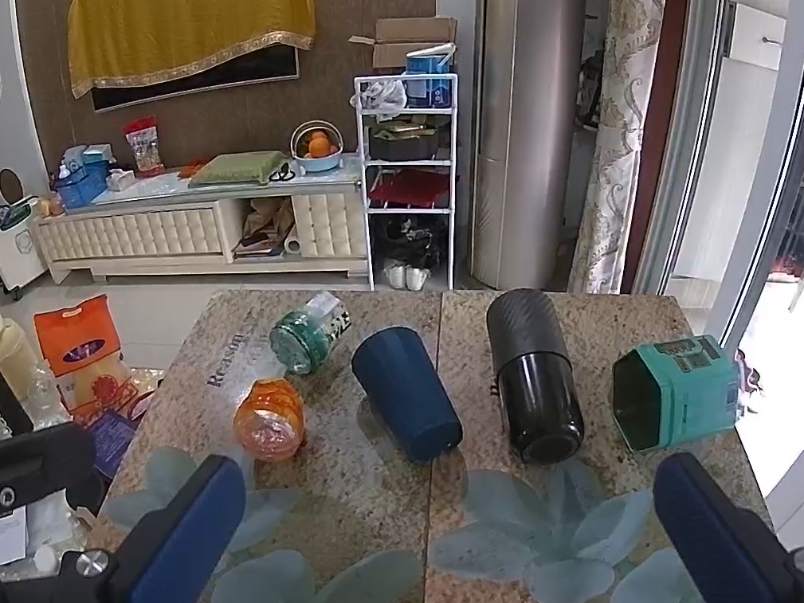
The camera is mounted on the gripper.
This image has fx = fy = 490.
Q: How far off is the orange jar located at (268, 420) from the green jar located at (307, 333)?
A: Roughly 11.4 cm in a straight line.
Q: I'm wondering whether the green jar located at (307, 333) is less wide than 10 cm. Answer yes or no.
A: Yes
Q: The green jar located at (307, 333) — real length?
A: About 9.3 cm, I think.
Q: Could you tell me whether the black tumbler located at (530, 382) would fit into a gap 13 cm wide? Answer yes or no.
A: Yes
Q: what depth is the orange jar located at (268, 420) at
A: 39.5 cm or so.
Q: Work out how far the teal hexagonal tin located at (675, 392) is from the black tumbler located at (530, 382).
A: Roughly 12.6 cm in a straight line.
